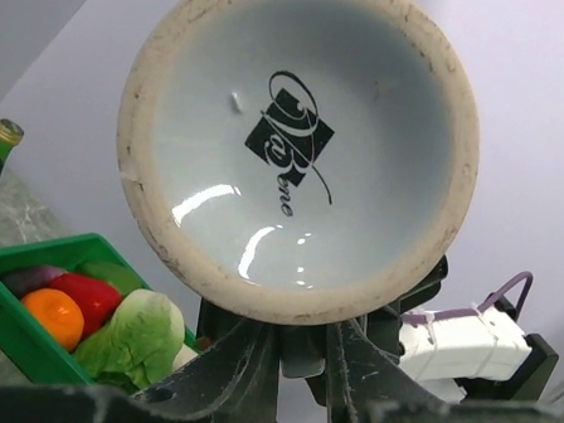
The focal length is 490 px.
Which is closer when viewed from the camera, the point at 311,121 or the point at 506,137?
the point at 311,121

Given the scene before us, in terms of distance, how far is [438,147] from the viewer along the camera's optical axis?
0.087 metres

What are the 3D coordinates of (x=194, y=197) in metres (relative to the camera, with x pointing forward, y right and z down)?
(0.089, -0.015, -0.002)

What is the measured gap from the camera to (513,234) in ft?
2.547

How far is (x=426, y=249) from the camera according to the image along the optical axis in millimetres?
89

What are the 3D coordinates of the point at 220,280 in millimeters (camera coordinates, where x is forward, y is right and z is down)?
(89, -11, 12)

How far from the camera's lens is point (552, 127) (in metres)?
0.752

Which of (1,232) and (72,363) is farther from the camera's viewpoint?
(1,232)

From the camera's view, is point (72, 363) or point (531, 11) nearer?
point (72, 363)

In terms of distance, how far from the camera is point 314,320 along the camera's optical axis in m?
0.092

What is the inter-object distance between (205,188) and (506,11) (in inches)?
32.06

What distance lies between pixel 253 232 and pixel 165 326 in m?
0.562

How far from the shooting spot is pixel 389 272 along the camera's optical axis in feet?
0.293

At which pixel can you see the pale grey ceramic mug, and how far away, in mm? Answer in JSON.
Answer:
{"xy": [296, 130], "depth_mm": 90}

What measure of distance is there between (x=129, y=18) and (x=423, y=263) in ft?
2.872

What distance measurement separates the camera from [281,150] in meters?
0.091

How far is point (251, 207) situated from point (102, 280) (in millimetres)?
654

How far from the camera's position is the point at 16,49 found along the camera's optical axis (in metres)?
0.849
